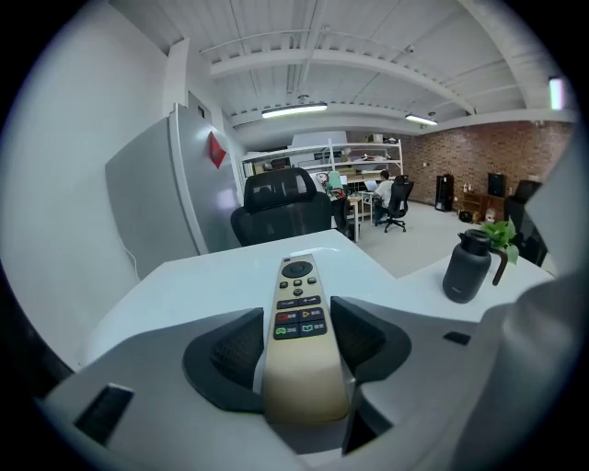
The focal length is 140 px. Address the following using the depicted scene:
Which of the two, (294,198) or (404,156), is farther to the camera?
(404,156)

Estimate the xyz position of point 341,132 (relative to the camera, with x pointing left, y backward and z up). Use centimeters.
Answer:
(-128.3, -328.4, 281.2)

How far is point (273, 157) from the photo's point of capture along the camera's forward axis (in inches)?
121.25

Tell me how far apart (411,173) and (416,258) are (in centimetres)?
435.6

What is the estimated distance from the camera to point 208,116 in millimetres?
1065

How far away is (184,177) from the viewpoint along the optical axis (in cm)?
38.2

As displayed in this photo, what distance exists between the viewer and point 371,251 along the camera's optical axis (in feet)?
6.711

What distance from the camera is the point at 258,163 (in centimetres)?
286.5

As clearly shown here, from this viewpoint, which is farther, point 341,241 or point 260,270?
point 341,241

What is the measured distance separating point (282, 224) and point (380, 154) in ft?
13.705

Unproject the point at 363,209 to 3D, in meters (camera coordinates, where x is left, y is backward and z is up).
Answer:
(-1.723, -3.286, 0.606)

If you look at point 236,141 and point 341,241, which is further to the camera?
point 236,141

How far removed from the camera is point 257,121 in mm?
2751

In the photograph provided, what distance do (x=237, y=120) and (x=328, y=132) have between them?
2317 millimetres

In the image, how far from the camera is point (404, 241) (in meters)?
2.143

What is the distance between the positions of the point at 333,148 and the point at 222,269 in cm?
358.3

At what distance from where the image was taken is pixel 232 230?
703mm

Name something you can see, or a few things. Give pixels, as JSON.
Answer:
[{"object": "dark flask", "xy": [466, 267]}, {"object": "beige remote control", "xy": [298, 314]}]
